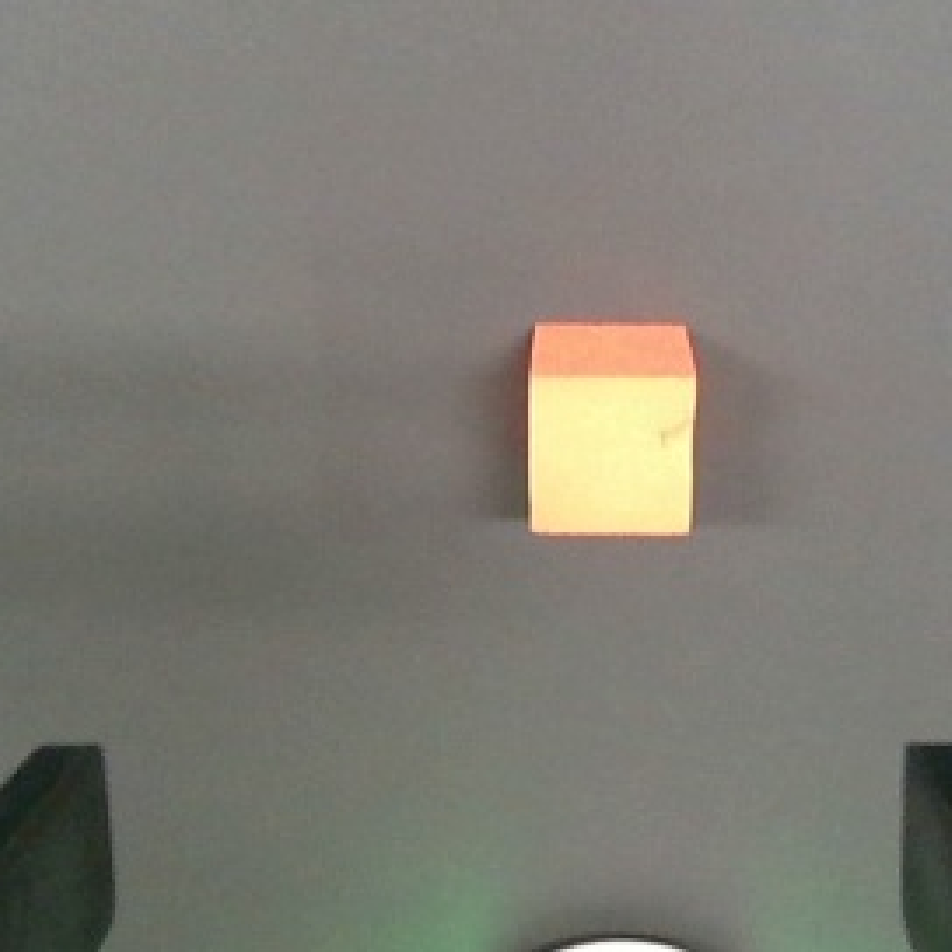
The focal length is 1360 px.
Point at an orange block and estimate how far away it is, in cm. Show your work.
Location: (614, 428)
Edge pixels: (612, 323), (612, 537)
Size in the image = 537 - 323 = 214 px
True size: about 8.4 cm
Depth = focal length * true size / size in the image = 1360 * 8.4 / 214 = 53.4 cm
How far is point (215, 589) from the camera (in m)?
0.581
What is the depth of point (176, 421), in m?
0.558
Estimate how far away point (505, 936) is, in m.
0.631
